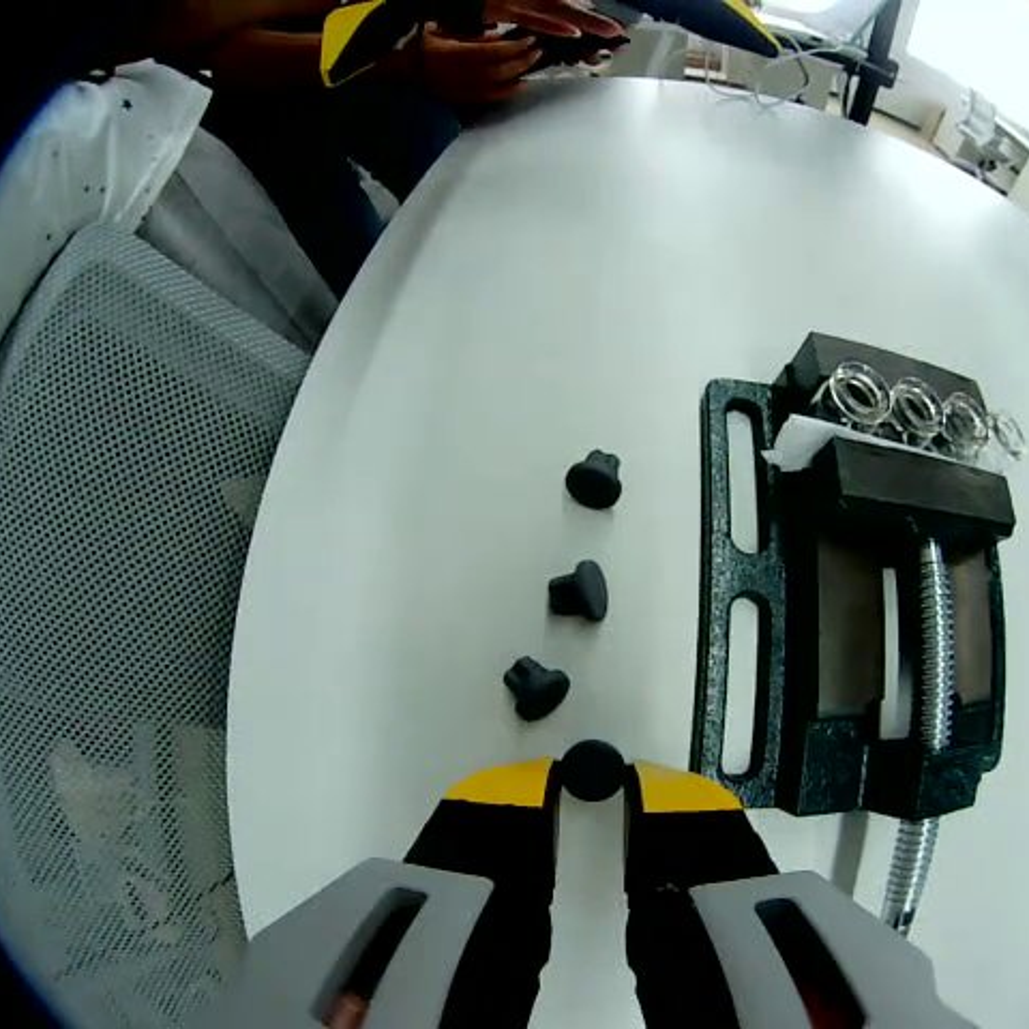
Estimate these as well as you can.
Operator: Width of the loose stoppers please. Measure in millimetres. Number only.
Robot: 18
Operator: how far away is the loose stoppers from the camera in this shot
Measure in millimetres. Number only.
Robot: 132
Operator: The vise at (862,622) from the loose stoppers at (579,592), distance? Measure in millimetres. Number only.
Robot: 85
